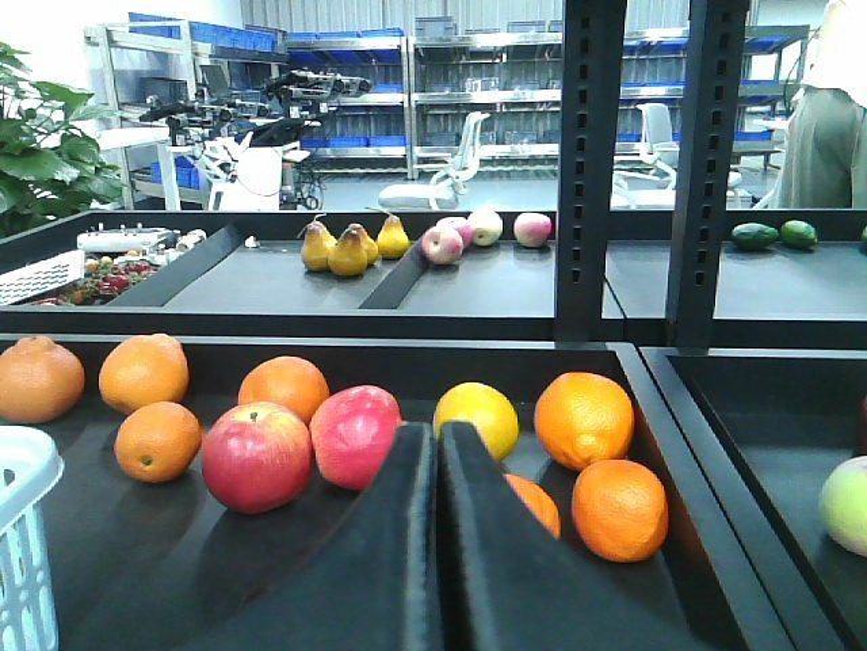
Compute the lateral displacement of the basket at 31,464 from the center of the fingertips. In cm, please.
24 centimeters left.

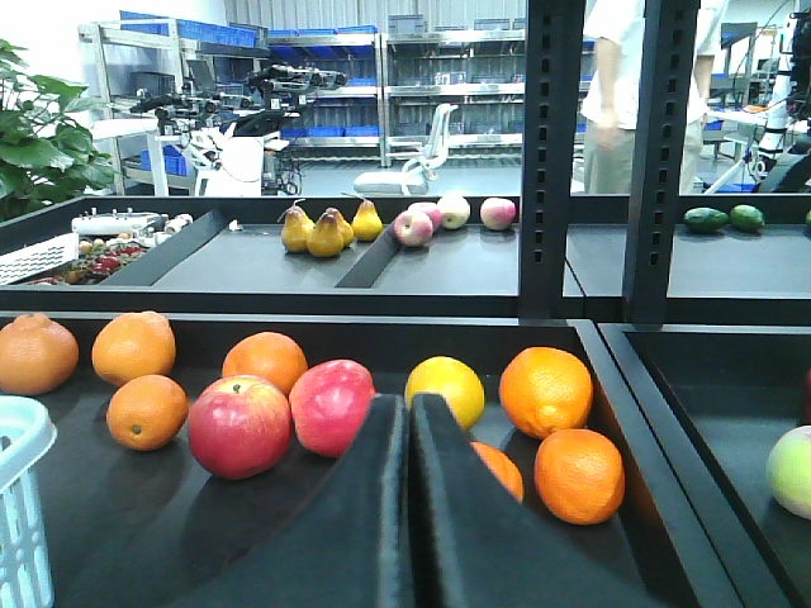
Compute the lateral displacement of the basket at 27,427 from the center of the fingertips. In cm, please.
24 centimeters left.

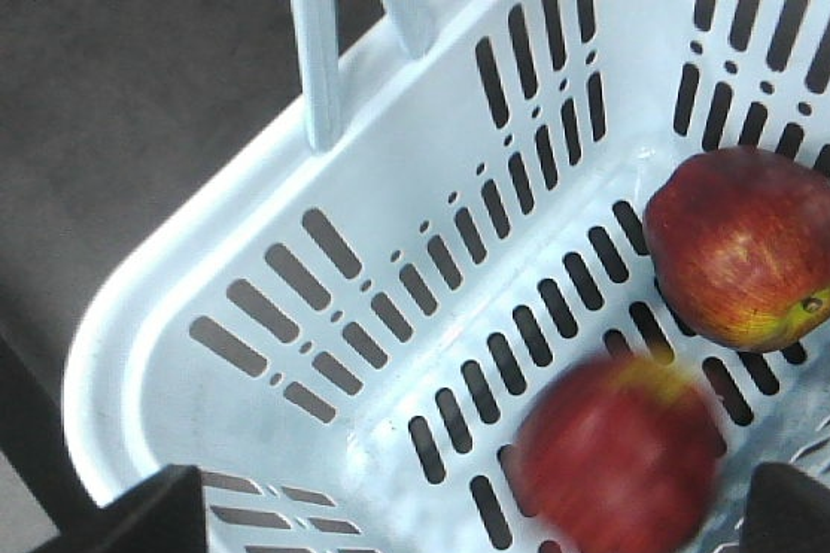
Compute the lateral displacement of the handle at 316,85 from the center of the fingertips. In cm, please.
4 centimeters left.

